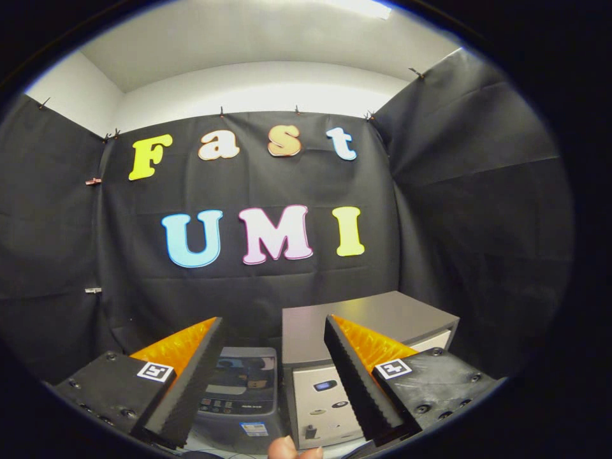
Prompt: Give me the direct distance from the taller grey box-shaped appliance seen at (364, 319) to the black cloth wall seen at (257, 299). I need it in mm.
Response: about 582 millimeters

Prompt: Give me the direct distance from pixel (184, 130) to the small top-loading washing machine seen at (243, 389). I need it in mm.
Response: about 1425 millimeters

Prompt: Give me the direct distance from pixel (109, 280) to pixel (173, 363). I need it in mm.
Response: about 1212 millimeters

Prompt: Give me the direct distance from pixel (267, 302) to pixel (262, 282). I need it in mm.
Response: about 110 millimeters

